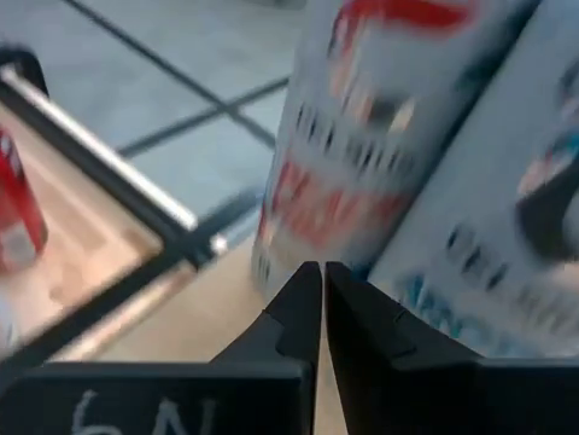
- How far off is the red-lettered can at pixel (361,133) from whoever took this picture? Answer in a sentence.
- I'd estimate 0.103m.
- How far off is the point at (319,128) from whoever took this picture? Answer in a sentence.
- I'd estimate 0.109m.
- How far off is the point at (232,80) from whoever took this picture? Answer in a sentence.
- I'd estimate 2.120m.
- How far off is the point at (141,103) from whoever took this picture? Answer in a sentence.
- I'd estimate 1.840m.
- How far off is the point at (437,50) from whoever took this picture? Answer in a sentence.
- I'd estimate 0.083m.
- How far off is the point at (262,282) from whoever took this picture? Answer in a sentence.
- I'd estimate 0.176m.
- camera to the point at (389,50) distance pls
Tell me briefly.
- 0.086m.
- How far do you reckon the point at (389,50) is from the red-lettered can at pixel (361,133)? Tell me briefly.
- roughly 0.023m
